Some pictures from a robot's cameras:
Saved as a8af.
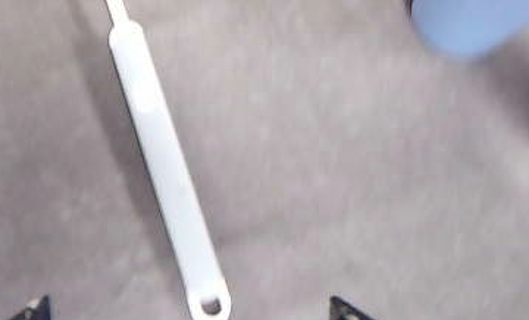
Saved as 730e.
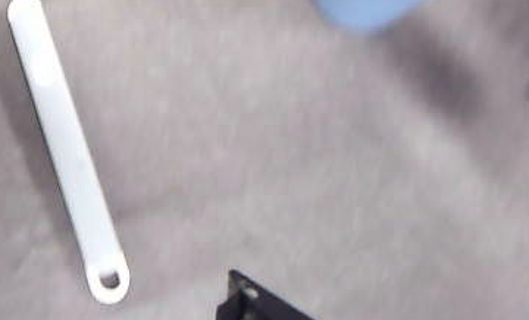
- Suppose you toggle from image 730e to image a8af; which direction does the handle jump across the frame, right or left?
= right
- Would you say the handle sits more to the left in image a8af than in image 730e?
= no
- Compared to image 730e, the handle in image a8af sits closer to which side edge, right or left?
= right
